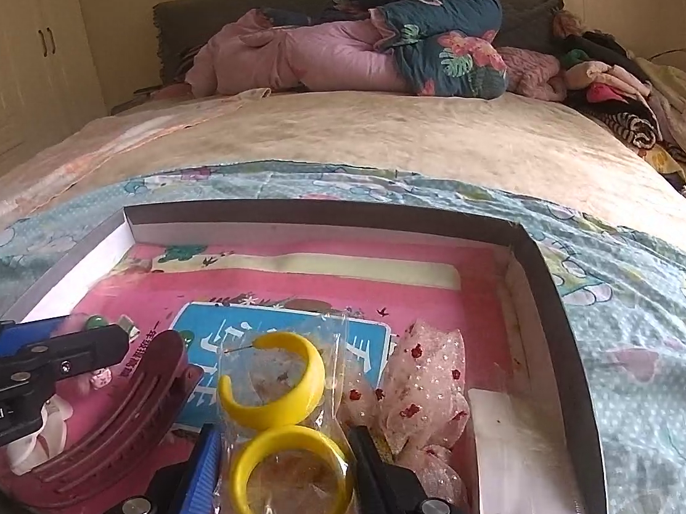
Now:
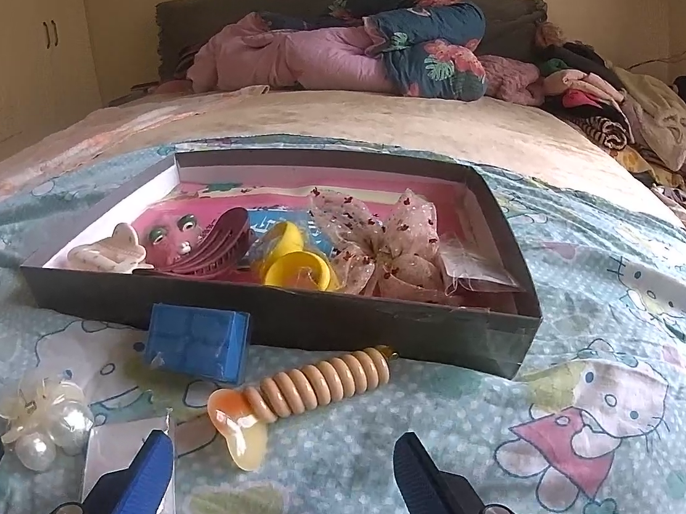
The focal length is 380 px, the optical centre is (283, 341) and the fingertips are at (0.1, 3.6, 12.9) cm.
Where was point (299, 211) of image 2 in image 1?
[273, 308]
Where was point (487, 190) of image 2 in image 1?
[539, 259]
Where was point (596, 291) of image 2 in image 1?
[672, 432]
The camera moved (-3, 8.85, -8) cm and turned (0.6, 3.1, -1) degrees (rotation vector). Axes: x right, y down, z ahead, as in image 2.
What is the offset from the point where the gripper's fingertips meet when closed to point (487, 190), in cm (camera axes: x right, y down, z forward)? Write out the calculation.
In image 1: (539, 259)
Lens distortion: too large to triangulate
Estimated depth ≈ 24.6 cm
Right of the camera ≈ 15.8 cm
Down from the camera ≈ -11.8 cm
Offset = (right, down, depth) - fingertips = (15.8, -11.8, 24.6) - (0.1, 3.6, 12.9) = (15.7, -15.4, 11.7) cm
Between the fingers? no
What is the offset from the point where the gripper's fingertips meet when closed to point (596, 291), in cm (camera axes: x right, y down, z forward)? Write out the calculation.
In image 1: (672, 432)
Lens distortion: too large to triangulate
Estimated depth ≈ 20.0 cm
Right of the camera ≈ 22.4 cm
Down from the camera ≈ -3.6 cm
Offset = (right, down, depth) - fingertips = (22.4, -3.6, 20.0) - (0.1, 3.6, 12.9) = (22.3, -7.2, 7.1) cm
Between the fingers? no
